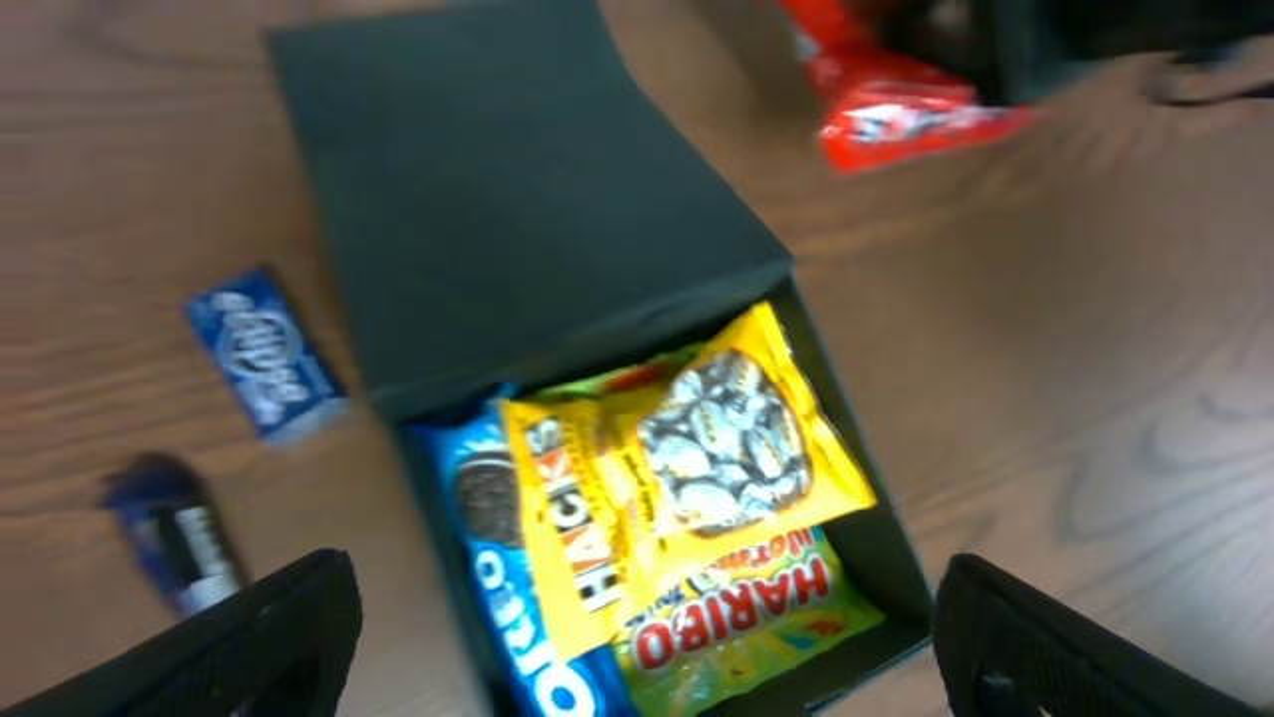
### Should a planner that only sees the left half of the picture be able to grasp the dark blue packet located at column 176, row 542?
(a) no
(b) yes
b

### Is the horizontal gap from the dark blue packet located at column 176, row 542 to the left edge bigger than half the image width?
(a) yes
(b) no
b

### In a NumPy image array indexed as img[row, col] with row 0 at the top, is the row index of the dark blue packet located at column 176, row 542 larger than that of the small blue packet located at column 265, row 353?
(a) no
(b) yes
b

